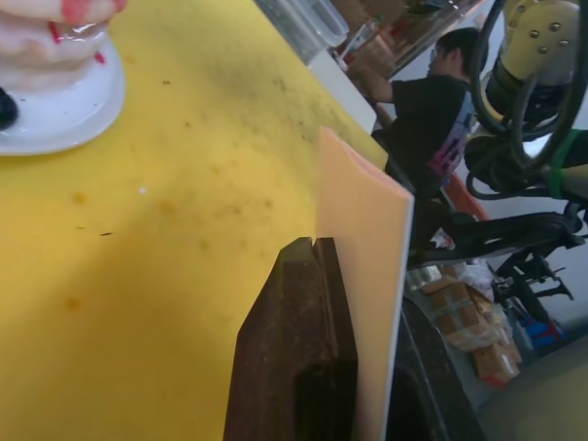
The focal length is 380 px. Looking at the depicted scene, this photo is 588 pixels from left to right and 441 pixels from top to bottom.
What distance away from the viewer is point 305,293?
6.7 cm

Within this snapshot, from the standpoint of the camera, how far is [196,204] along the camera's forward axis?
18.2 centimetres

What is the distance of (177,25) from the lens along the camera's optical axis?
0.845 ft

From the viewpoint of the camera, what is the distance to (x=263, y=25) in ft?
1.277

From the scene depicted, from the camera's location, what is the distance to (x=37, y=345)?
10.4cm

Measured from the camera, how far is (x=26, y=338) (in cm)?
10.3

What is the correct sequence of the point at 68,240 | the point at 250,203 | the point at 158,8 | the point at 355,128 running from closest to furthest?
1. the point at 68,240
2. the point at 250,203
3. the point at 158,8
4. the point at 355,128

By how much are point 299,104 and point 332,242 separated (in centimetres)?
28.9

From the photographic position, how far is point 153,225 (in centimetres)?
15.5

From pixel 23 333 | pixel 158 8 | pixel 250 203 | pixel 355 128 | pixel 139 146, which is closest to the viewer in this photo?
pixel 23 333

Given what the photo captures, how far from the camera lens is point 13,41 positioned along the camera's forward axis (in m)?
0.110

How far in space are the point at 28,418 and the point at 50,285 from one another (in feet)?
0.119

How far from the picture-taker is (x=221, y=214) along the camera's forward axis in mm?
191

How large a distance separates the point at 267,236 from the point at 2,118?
129 millimetres

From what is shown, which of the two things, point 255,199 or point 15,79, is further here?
point 255,199

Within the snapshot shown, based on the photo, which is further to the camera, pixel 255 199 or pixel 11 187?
pixel 255 199

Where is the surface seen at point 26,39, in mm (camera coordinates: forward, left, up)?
(112, 79, 54)

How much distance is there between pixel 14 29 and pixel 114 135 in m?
0.059

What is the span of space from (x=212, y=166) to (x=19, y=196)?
0.321 feet

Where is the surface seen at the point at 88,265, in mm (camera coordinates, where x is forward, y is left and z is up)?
(126, 68, -15)

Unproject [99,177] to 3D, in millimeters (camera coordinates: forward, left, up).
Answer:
(148, 76, 17)

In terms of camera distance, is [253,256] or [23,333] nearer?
[23,333]

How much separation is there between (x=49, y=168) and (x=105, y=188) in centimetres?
2.0
